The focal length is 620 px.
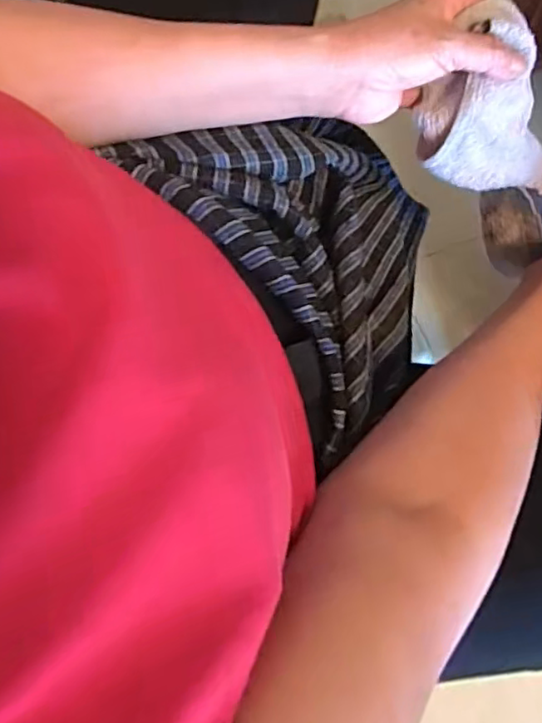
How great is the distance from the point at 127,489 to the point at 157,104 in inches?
8.93

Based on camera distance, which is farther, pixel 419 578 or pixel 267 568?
pixel 419 578

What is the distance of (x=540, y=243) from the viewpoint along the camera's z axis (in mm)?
478

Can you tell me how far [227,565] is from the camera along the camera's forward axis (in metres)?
0.187

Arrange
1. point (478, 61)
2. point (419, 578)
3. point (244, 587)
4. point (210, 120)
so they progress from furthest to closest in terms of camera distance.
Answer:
1. point (210, 120)
2. point (478, 61)
3. point (419, 578)
4. point (244, 587)

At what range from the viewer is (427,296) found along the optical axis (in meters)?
0.813

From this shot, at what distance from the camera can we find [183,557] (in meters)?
0.178

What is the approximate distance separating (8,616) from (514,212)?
0.431 m

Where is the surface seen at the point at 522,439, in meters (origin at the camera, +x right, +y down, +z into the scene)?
(0.133, 0.037, 0.326)

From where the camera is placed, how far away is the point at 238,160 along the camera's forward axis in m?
0.367

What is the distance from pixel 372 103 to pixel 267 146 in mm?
80

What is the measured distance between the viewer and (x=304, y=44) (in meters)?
0.302

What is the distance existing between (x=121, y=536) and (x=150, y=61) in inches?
9.57

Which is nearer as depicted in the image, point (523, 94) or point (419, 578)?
point (419, 578)

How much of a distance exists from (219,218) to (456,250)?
1.863 feet

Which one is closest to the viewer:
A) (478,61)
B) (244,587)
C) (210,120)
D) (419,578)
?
(244,587)

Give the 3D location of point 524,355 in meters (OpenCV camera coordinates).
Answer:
(0.153, -0.006, 0.362)

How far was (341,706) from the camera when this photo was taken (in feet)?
0.710

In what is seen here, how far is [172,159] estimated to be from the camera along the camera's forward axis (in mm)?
357

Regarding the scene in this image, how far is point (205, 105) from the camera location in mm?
326

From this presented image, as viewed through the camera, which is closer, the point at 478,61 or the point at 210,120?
the point at 478,61

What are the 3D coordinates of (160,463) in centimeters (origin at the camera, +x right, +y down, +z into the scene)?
(-2.6, 2.2, 18.1)
